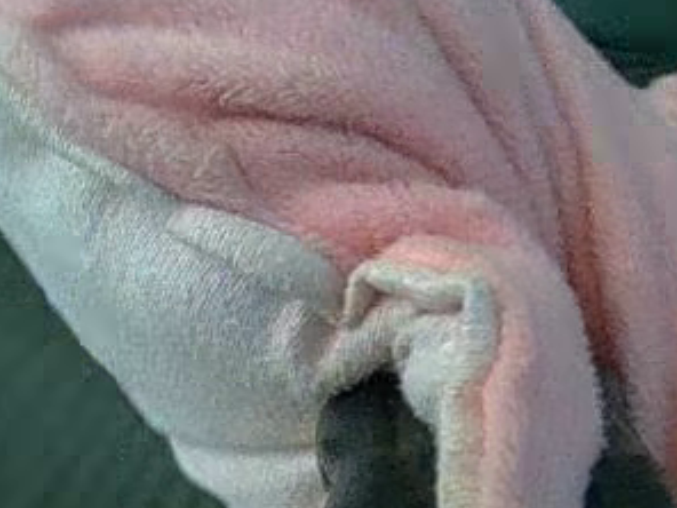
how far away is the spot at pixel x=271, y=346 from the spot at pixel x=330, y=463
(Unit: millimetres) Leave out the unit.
18
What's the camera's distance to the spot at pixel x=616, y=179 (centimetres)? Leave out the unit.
10.7
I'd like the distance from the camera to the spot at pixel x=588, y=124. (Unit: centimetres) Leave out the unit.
11.1
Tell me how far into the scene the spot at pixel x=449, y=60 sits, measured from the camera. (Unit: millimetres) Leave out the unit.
103
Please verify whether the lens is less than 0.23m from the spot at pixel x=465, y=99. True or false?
True
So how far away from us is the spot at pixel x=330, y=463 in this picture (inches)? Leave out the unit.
3.1
